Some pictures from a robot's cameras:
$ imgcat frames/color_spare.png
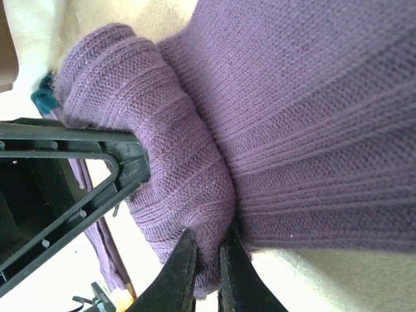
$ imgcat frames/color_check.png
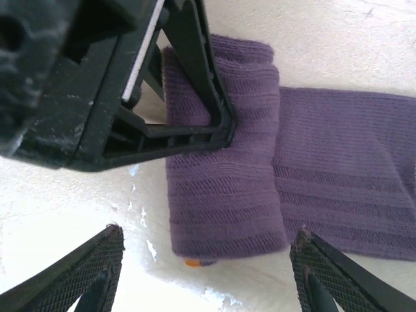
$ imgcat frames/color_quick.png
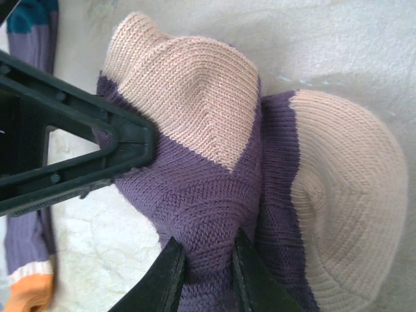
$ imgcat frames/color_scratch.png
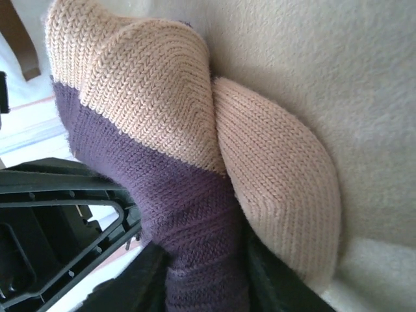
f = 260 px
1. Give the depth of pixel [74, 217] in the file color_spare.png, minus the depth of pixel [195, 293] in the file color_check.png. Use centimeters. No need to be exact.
-4 cm
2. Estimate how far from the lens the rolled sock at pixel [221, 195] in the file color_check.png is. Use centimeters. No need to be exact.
11 cm
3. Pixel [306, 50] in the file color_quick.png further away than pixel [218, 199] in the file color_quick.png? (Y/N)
Y
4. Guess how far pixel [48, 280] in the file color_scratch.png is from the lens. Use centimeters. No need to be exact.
10 cm
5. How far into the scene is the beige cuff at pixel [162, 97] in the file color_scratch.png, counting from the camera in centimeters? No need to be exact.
6 cm
